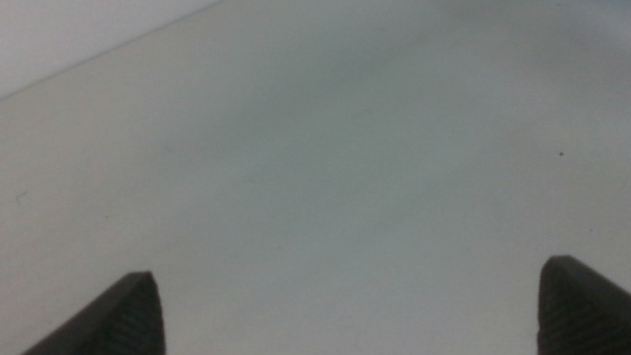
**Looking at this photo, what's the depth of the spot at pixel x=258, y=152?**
498mm

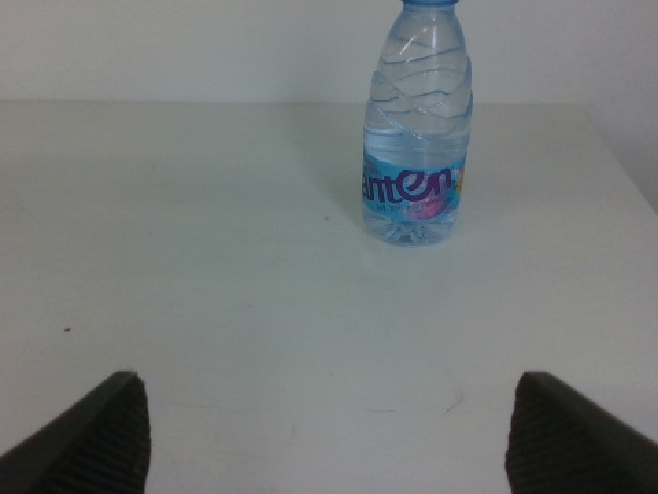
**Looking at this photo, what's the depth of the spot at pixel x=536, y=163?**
509mm

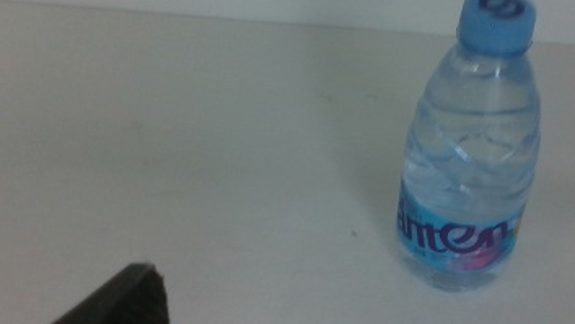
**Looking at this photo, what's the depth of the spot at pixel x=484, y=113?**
309mm

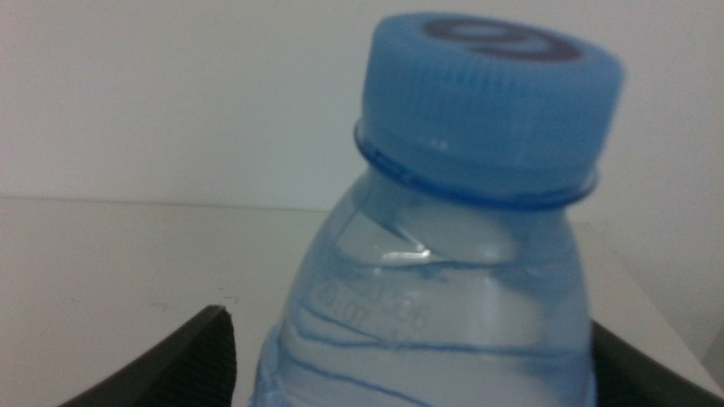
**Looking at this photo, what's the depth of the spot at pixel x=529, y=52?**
295mm

